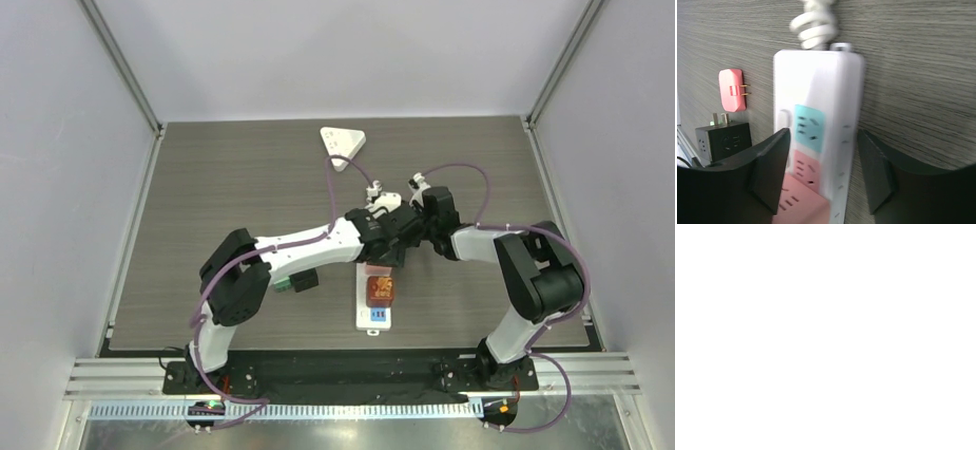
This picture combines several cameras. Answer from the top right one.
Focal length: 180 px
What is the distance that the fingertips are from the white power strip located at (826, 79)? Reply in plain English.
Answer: My estimate: 1.8 inches.
